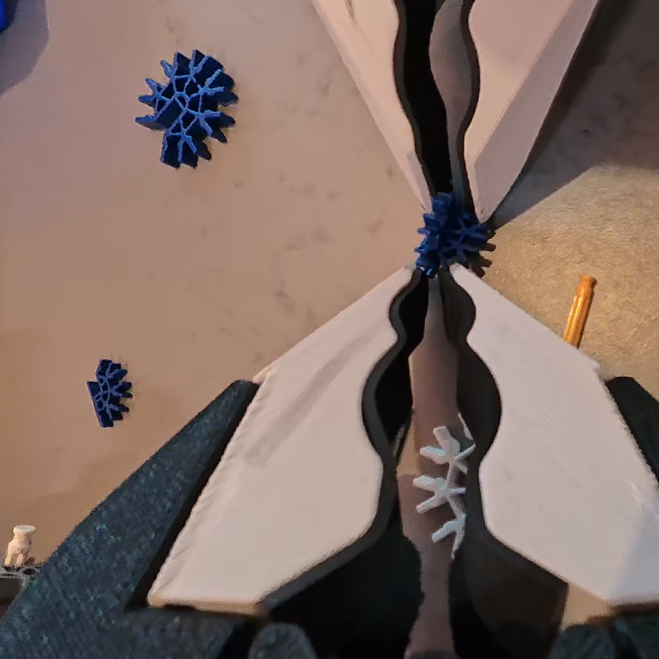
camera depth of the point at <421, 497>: 14.9 cm
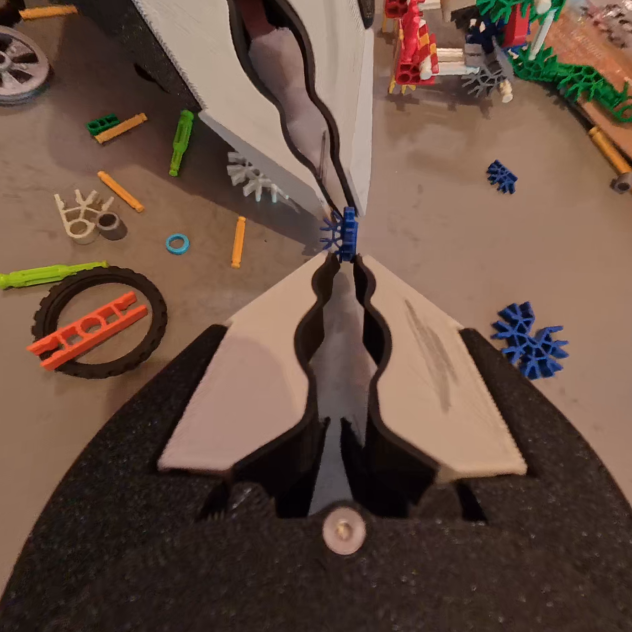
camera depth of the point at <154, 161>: 18.1 cm
